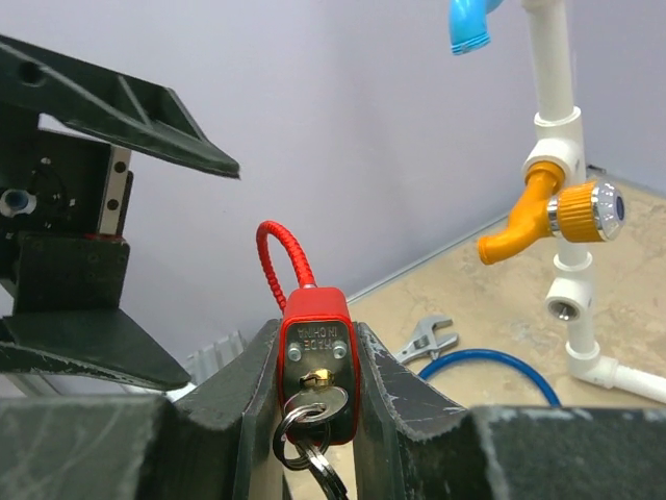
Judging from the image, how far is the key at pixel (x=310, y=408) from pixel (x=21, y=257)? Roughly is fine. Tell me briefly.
Roughly 17 centimetres in a straight line.
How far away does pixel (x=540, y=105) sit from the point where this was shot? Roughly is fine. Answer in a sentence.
The camera is 36 centimetres from pixel (x=540, y=105).
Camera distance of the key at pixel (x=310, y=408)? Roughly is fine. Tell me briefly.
Around 10 centimetres.
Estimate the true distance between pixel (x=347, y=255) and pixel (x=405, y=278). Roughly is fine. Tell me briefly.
11 centimetres
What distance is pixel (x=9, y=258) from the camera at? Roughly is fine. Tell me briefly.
Around 21 centimetres.
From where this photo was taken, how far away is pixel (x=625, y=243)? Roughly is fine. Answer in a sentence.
The depth is 67 centimetres.
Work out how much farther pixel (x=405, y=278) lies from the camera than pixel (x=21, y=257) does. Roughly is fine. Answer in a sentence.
My estimate is 57 centimetres.
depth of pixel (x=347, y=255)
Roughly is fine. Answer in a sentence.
It's about 81 centimetres away.
